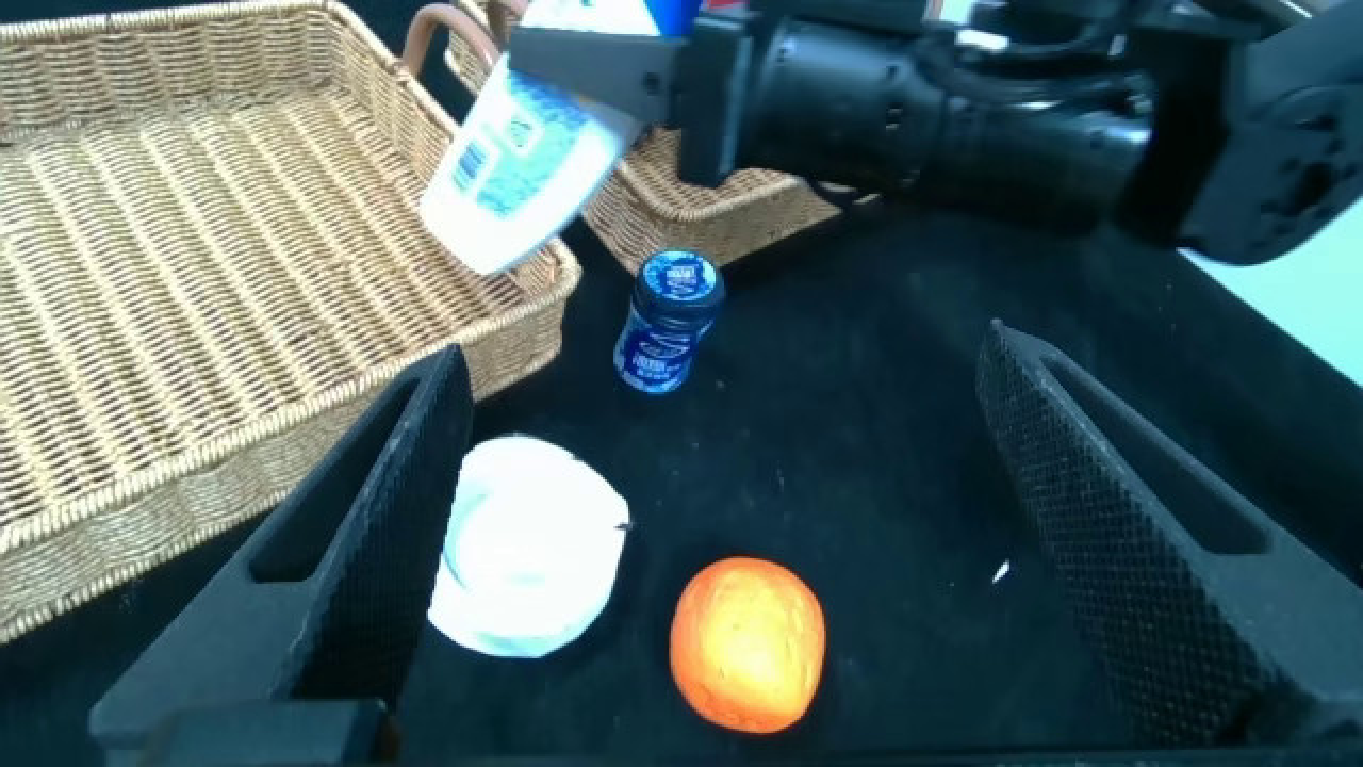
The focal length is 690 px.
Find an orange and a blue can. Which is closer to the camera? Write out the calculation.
Orange: at (750, 616), depth ≈ 29.7 cm
Blue can: at (678, 284), depth ≈ 38.0 cm
Compare the depths: 29.7 < 38.0
Answer: orange
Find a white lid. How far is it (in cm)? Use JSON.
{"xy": [537, 514], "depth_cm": 34.6}
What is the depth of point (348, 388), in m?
0.31
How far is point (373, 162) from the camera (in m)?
0.47
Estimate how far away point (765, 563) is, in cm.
32.0
